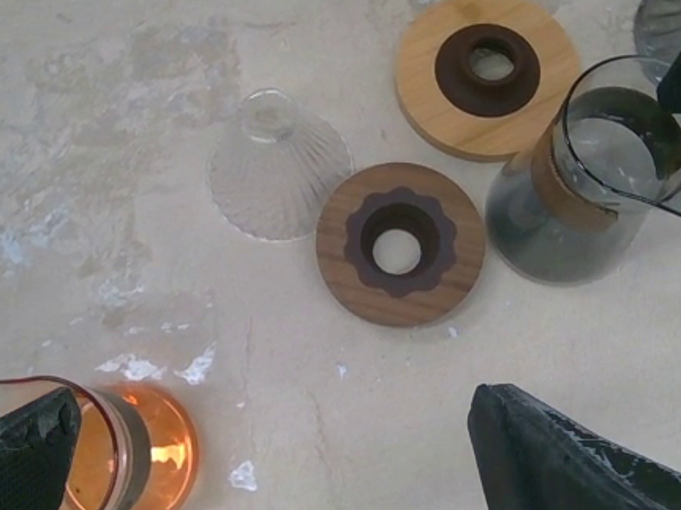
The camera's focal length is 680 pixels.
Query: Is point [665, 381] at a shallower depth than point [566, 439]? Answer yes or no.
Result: No.
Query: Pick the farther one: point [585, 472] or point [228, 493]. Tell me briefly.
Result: Ranking point [585, 472] and point [228, 493] by depth, the farther comes out as point [228, 493].
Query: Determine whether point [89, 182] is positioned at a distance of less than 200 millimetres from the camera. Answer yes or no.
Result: No.
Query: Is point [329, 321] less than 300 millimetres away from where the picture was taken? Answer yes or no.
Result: No.
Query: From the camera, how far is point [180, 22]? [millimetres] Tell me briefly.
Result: The estimated depth of point [180, 22] from the camera is 474 millimetres.
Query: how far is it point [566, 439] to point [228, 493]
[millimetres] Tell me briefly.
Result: The distance from point [566, 439] to point [228, 493] is 316 millimetres.
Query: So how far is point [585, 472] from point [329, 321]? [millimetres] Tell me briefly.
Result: The vector from point [585, 472] to point [329, 321] has a length of 320 millimetres.
